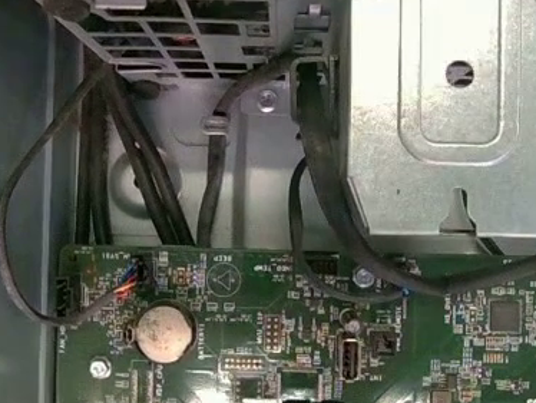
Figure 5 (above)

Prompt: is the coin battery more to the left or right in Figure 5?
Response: left

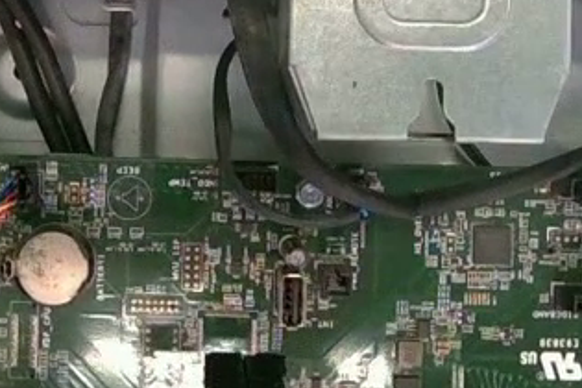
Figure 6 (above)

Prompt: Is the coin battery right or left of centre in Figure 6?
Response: left

